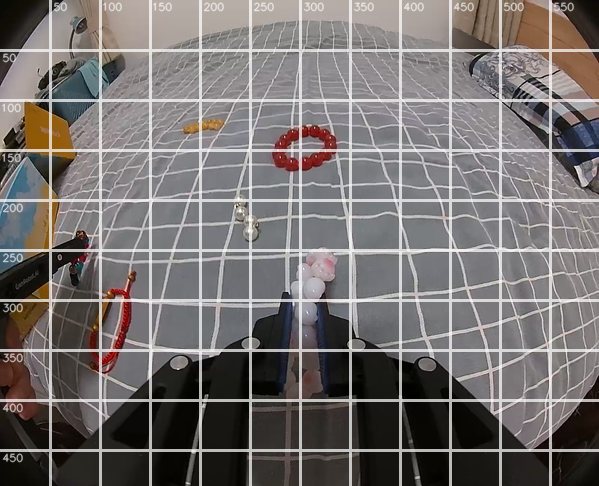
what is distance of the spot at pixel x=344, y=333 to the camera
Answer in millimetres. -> ~83 millimetres
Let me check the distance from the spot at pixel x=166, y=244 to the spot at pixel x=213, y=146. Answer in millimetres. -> ~137 millimetres
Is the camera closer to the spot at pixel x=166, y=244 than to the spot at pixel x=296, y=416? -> nope
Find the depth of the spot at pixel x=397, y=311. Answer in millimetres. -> ~149 millimetres
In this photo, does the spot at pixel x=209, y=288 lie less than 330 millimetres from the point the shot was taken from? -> yep
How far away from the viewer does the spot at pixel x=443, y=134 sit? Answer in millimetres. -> ~260 millimetres
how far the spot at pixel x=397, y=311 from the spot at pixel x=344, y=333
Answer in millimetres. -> ~84 millimetres
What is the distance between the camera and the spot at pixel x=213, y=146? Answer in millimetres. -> ~247 millimetres
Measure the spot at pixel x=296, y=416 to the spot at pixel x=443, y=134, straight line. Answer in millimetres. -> ~362 millimetres
